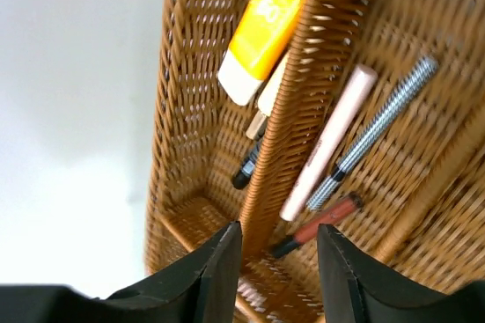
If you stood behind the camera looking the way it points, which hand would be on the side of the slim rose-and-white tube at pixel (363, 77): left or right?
Right.
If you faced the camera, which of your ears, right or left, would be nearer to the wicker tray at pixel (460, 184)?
Left.
